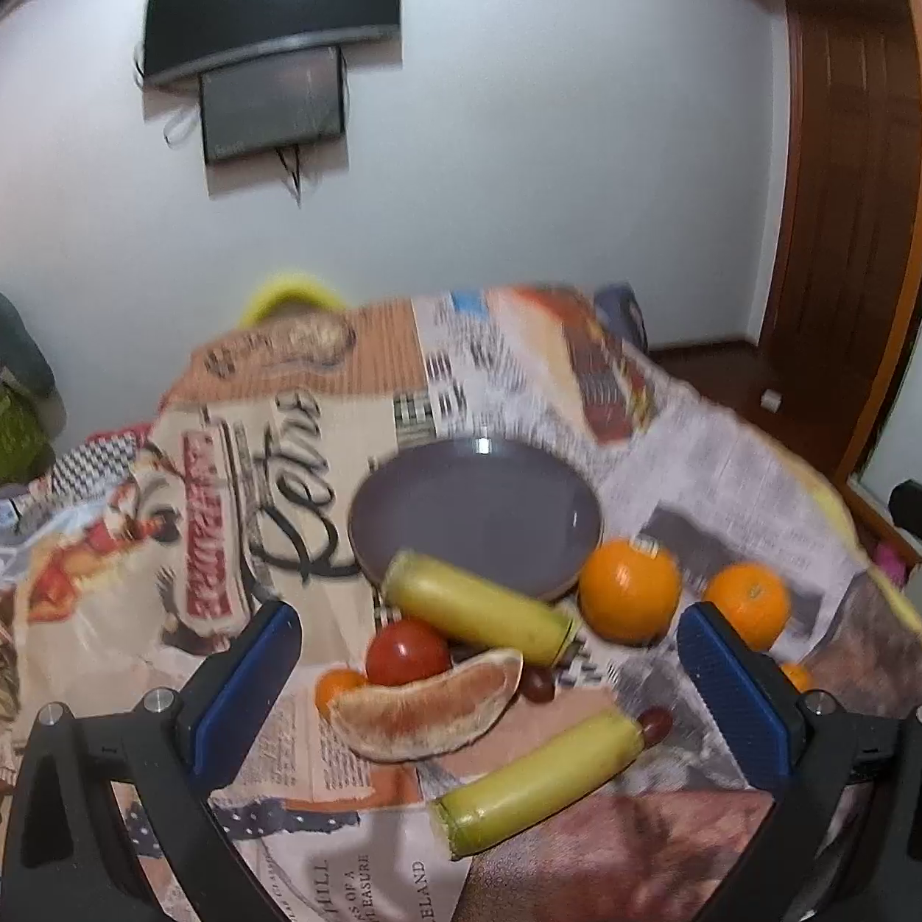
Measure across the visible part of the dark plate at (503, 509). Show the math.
Real size ~ 19.7 cm
Edge pixels: (352, 503), (601, 525)
Size in pixels = sqrt((601 - 352)**2 + (525 - 503)**2) = 250 px
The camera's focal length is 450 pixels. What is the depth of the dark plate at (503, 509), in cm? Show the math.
Distance = focal length * real size / size in pixels = 450 * 19.7 / 250 = 35.5 cm
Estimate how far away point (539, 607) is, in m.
0.248
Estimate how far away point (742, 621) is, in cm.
24.5
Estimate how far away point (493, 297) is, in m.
0.666
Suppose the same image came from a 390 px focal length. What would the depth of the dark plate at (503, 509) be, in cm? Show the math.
Distance = focal length * real size / size in pixels = 390 * 19.7 / 250 = 30.7 cm
